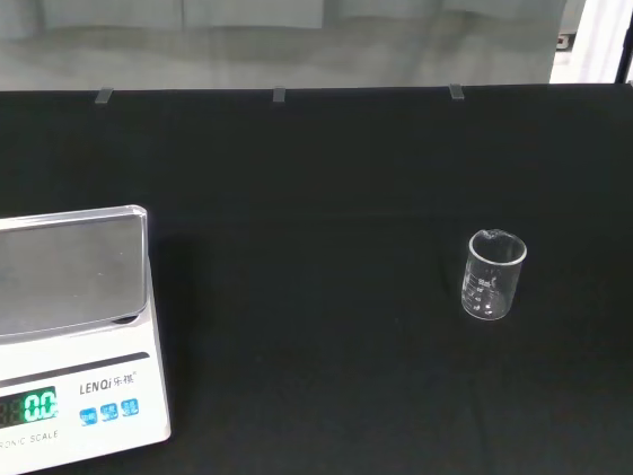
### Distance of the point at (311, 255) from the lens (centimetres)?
75.6 cm, roughly.

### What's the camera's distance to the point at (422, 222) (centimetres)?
Depth: 80.0 cm.

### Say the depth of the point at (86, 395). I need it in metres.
0.558 m.

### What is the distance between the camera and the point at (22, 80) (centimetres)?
Roughly 122.2 cm.

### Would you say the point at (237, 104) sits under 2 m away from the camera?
yes

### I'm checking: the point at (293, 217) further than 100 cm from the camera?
no

